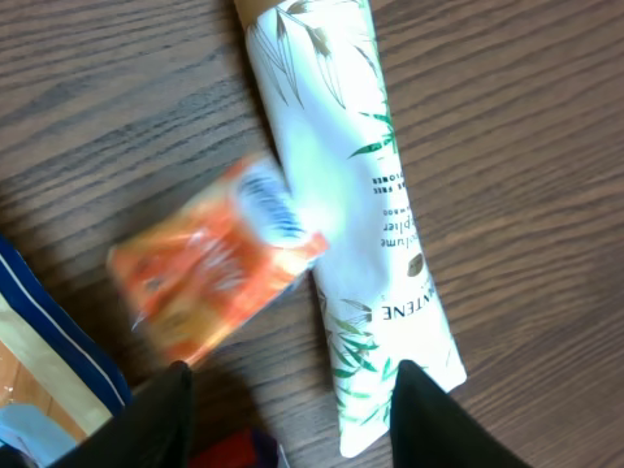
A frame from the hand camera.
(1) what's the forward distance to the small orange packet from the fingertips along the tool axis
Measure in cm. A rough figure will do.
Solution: 7 cm
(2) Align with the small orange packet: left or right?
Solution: left
